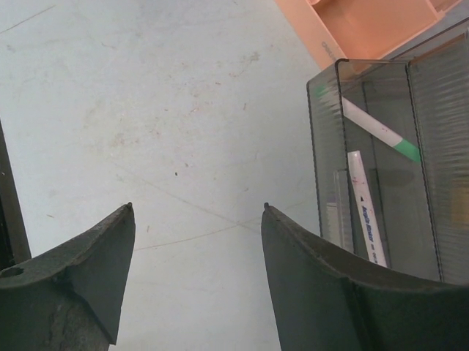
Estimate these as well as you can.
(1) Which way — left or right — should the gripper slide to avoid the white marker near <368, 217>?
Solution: Left.
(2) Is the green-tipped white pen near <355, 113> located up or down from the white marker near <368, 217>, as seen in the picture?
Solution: Up.
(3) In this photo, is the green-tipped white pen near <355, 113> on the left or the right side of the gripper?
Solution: Right.
